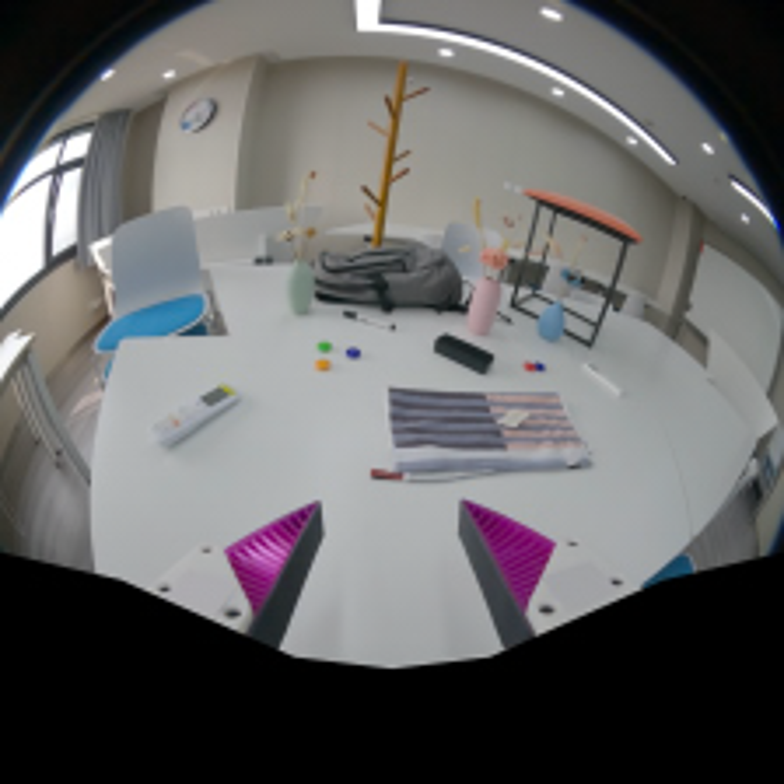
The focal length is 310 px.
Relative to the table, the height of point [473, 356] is 0.029 m.
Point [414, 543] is 0.000 m above the table.
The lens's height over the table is 0.325 m.
